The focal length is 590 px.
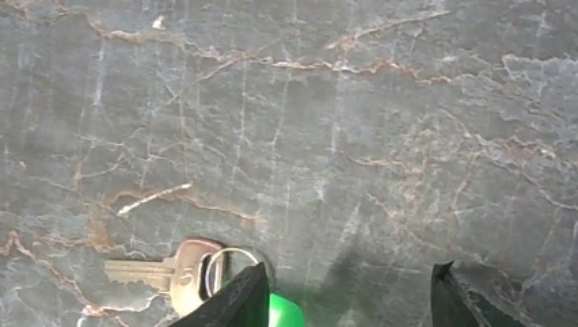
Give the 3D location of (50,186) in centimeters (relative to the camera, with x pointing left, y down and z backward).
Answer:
(8.8, 0.9, -23.0)

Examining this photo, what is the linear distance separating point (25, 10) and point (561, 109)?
202 millimetres

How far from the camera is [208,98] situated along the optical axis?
19.4 centimetres

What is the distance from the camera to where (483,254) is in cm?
14.6

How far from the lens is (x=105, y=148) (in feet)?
0.711

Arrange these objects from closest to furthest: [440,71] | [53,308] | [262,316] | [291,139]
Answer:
1. [262,316]
2. [440,71]
3. [291,139]
4. [53,308]

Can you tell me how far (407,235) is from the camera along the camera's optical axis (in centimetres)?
15.7

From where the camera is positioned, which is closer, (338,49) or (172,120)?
(338,49)

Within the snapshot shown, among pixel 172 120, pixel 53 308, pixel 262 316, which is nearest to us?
pixel 262 316

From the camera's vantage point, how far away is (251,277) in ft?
0.436

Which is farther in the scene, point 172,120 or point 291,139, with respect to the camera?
point 172,120

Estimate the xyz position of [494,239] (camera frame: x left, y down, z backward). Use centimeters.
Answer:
(-5.3, 1.9, -14.5)

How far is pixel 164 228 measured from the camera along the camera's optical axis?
201 millimetres

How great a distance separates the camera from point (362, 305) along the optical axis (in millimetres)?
162

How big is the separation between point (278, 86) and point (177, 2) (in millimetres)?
50

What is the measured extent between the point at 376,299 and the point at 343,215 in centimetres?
2.6

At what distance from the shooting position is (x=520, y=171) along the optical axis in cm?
14.3

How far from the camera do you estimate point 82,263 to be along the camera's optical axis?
0.722 feet

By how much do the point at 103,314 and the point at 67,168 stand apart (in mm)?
55

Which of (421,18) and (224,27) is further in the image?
(224,27)

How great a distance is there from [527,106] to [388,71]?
3.9 centimetres

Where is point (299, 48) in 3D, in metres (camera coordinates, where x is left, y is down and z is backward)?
(-0.004, -0.034, -0.178)

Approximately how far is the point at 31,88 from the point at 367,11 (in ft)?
0.457
